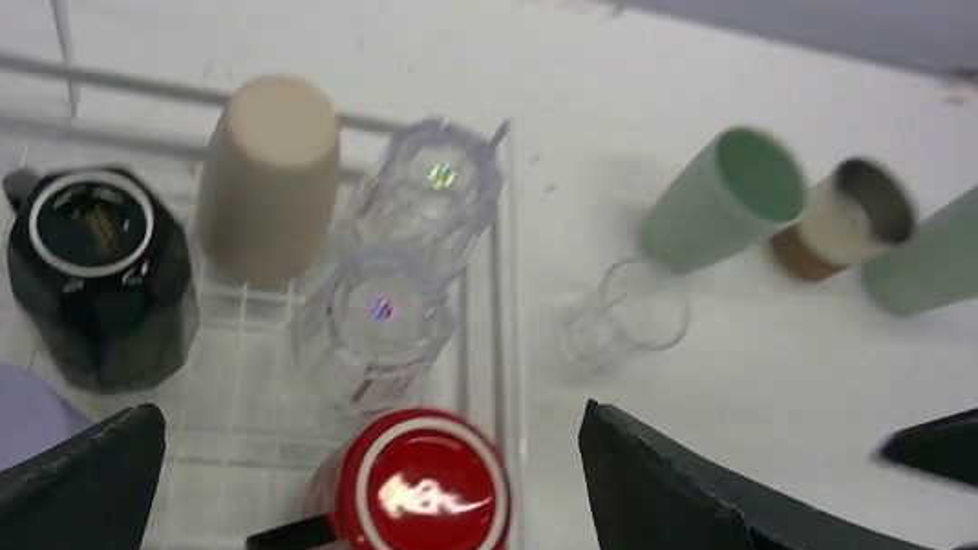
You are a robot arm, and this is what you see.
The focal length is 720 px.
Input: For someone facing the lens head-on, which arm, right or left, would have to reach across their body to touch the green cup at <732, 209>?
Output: Right
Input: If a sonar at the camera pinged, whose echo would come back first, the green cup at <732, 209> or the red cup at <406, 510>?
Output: The red cup
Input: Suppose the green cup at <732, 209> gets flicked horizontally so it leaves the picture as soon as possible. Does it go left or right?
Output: Right
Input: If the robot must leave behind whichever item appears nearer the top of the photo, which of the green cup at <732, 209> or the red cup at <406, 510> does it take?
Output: The red cup
